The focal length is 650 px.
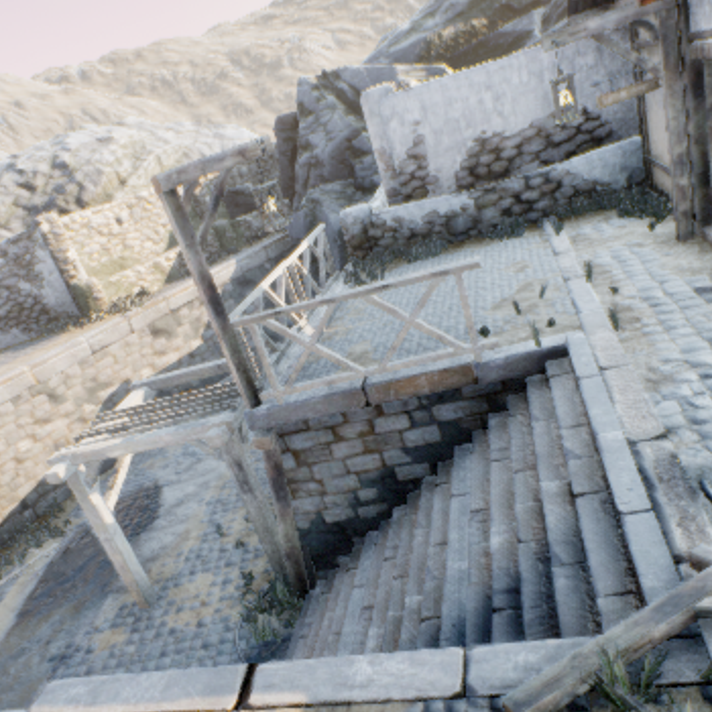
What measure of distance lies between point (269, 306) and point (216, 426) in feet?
45.2

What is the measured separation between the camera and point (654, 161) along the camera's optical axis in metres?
11.5

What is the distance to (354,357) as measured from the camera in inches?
361

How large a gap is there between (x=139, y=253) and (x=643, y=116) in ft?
53.2

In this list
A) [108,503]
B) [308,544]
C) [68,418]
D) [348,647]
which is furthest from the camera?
[68,418]

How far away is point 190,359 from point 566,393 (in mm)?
14945

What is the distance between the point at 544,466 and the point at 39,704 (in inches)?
177

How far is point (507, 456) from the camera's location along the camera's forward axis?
22.7 ft

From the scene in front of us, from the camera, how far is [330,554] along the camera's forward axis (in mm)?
9163

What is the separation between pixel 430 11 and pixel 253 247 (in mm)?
12107

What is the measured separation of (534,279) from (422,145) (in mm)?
5245

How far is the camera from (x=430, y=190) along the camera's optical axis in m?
14.3

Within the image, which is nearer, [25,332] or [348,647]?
[348,647]

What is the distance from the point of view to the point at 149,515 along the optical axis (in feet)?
45.7

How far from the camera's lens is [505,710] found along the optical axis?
3.05 metres

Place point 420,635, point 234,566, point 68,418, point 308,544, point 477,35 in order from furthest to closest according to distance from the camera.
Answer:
point 477,35, point 68,418, point 234,566, point 308,544, point 420,635

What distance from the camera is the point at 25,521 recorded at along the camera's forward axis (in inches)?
603

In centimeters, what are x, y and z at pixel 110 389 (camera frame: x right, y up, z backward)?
(-674, -98, -1756)

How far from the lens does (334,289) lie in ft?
43.2

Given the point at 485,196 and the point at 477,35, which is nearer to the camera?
the point at 485,196

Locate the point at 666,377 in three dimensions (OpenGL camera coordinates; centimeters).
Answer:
(277, -23, -599)

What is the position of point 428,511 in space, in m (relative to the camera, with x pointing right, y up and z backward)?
(0.85, -1.89, -7.66)

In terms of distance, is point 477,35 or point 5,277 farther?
point 477,35
